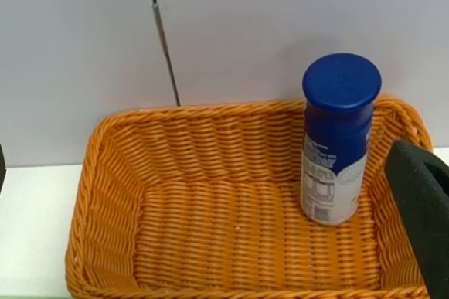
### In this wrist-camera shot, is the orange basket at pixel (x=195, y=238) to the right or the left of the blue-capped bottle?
Left.

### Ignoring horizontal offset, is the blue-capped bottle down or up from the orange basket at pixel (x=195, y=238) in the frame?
Up.

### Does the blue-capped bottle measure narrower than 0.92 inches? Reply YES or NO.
NO.

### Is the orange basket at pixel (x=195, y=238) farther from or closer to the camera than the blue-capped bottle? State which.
Farther.

